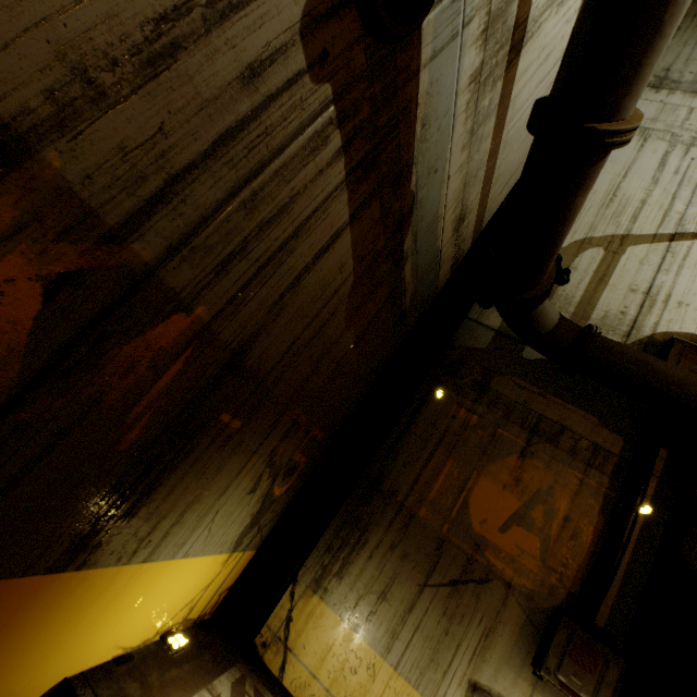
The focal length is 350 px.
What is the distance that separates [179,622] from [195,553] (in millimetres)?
959

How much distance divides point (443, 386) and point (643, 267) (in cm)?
344

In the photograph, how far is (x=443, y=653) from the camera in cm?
346

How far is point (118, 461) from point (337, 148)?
6.62ft

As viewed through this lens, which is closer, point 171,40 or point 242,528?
point 171,40

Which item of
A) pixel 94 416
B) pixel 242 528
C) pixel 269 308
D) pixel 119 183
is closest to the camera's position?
pixel 119 183

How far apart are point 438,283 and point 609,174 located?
154 inches

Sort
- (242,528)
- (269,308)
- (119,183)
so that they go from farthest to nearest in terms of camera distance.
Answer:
1. (242,528)
2. (269,308)
3. (119,183)

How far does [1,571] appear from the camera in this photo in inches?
58.8

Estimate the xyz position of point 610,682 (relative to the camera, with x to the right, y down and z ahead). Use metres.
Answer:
(2.29, 2.91, 3.04)

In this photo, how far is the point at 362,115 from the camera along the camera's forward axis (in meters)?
2.01

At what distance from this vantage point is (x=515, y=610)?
353cm

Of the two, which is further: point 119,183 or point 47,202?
point 119,183

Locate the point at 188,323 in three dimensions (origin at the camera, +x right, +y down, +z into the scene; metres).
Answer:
(-0.77, -0.12, 1.69)

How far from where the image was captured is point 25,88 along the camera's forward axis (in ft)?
2.97

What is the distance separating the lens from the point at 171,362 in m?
1.71

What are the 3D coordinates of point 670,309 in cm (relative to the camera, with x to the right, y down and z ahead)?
(434, -52, 470)

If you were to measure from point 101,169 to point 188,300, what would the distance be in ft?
2.03

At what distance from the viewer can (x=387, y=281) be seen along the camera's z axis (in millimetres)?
3422

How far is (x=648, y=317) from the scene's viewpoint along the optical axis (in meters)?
4.70

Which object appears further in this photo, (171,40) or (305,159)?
(305,159)

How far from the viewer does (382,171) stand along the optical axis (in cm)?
245

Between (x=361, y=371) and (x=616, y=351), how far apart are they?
2.78 metres
